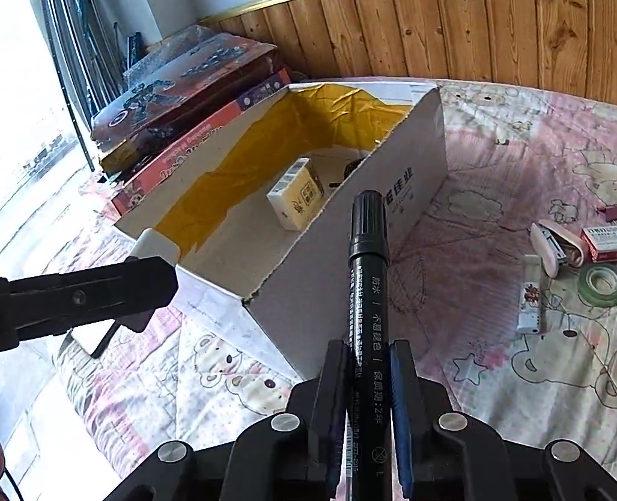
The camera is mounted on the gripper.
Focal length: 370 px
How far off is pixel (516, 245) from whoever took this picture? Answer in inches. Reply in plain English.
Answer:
The estimated depth of pixel (516, 245) from the camera is 12.4 in.
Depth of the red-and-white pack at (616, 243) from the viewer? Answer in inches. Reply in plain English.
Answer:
The red-and-white pack at (616, 243) has a depth from the camera of 9.8 in.
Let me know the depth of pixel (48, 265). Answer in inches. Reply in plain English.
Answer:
The estimated depth of pixel (48, 265) from the camera is 24.7 in.
